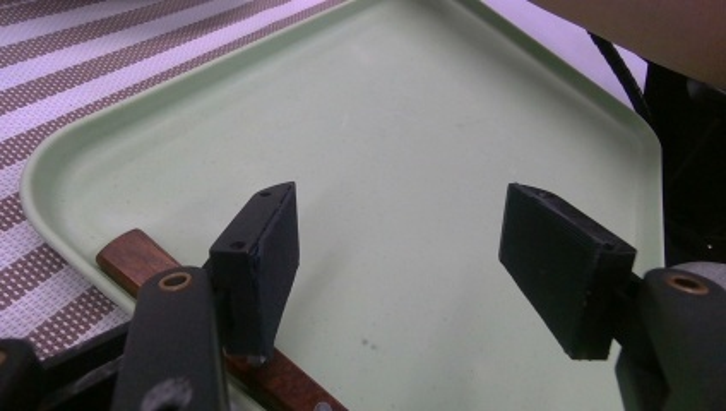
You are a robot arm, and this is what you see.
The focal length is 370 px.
Which one is less deep in the scene, the green tray at (411, 110) or the wooden-handled knife at (129, 256)?
(A) the green tray
(B) the wooden-handled knife
(B) the wooden-handled knife
How far apart are the green tray at (411, 110) and the surface at (43, 83) in real space, point to point?
(A) 189mm
(B) 125mm
(A) 189mm
i need the depth for the surface at (382, 362)
(A) 271mm
(B) 505mm
(C) 145mm
(C) 145mm
How much greater is the camera distance to the surface at (235, 77) than to the surface at (134, 288)?
(A) 10mm
(B) 78mm
(C) 20mm
(D) 40mm
(B) 78mm
Depth of the surface at (618, 76) from the viewer?
(A) 197mm
(B) 370mm
(B) 370mm
How far away from the viewer does the surface at (468, 93) sit?
(A) 904mm
(B) 502mm
(C) 278mm
(C) 278mm
